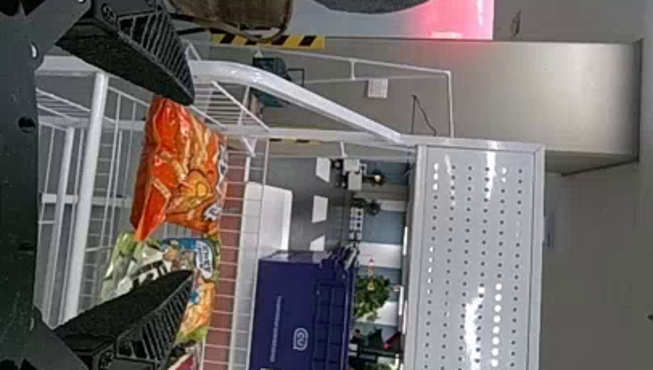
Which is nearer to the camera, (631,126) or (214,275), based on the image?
(214,275)

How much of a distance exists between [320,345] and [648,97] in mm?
2270

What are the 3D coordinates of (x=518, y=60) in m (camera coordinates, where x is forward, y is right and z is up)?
(2.149, 1.199, 0.778)

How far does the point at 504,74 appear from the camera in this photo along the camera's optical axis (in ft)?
7.06

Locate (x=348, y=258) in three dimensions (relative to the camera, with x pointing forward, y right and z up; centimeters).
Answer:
(127.5, 8.0, -26.9)

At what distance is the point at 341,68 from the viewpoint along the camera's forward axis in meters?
2.30

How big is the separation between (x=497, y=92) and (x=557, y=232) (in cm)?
140.2

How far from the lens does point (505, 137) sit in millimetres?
2104

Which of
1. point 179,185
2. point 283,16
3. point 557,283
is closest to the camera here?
point 179,185

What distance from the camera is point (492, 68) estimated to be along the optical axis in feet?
7.11

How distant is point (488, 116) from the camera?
2136mm

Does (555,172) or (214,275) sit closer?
(214,275)

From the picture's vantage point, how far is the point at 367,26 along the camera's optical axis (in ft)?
7.78

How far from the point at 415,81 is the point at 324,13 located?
0.80 metres

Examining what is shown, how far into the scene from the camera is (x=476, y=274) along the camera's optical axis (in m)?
0.52

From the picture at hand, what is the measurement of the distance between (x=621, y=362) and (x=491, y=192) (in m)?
2.31

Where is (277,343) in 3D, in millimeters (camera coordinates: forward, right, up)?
(1194, -169, -547)

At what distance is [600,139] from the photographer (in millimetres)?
2013

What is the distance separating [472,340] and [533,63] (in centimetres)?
217.7

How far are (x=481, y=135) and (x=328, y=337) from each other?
1.58 meters

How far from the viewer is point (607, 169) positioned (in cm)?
224.0

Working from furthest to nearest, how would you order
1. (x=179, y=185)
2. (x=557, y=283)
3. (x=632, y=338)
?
1. (x=557, y=283)
2. (x=632, y=338)
3. (x=179, y=185)
